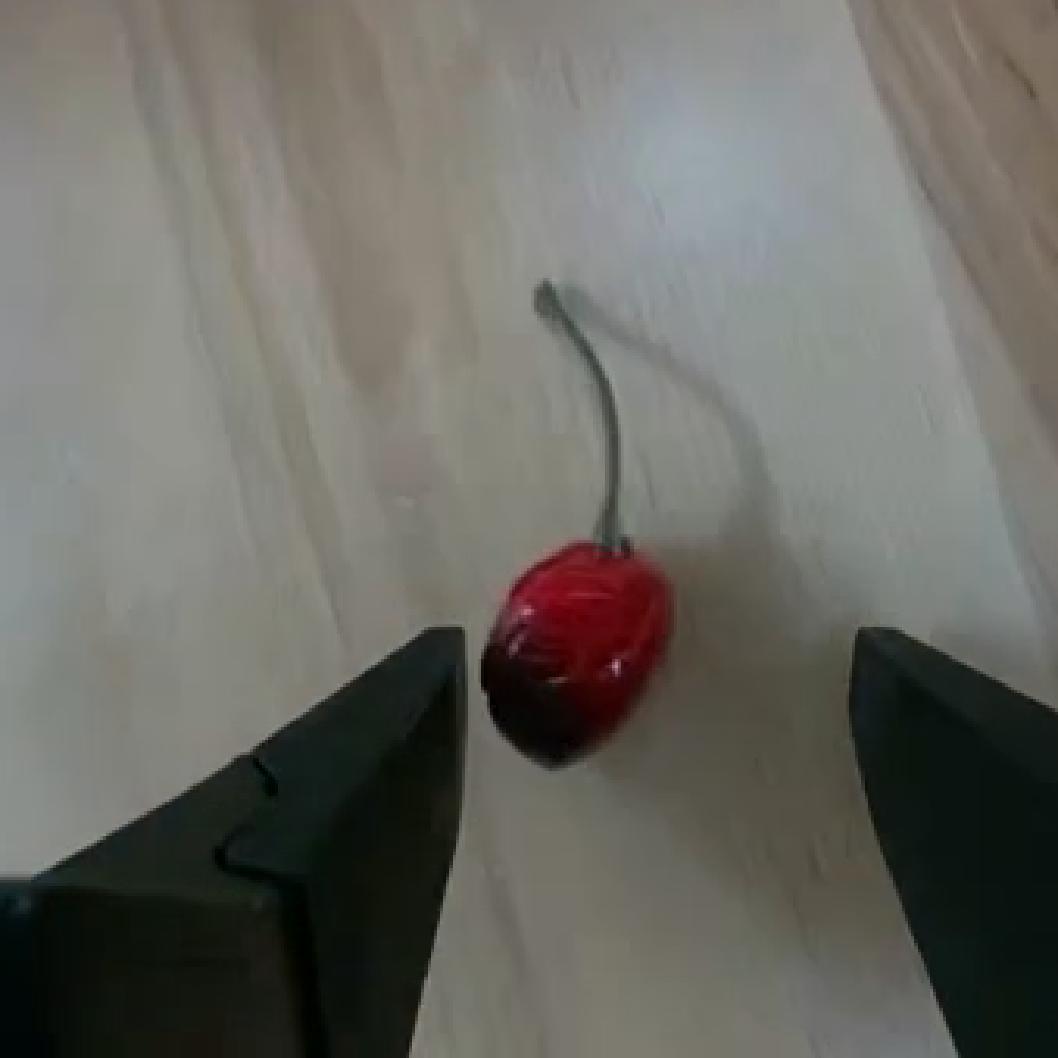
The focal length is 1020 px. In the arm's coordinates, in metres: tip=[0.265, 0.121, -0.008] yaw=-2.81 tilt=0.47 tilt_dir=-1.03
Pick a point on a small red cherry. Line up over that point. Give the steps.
Small red cherry: at (578, 650)
Where the gripper would land: (682, 677)
Error right in the picture ≈ -0.009 m
Error up in the picture ≈ 0.003 m
Picture right, in the arm's axes = (cos(yaw), sin(yaw)) = (cos(-2.81), sin(-2.81)) = (-0.946, -0.326)
Picture up, in the arm's axes = (-sin(yaw), cos(yaw)) = (0.326, -0.946)
Move = error right × picture right + error up × picture up = -0.009 × (-0.946, -0.326) + 0.003 × (0.326, -0.946) = (0.009, 0.000) m
Goal = tip + move = (0.265, 0.121) + (0.009, 0.000) = (0.274, 0.121) m
Length of the move = √(0.009² + 0.000²) = 0.009 m
Lined up already (within 0.02 m)? 0.009 < 0.02, so yes
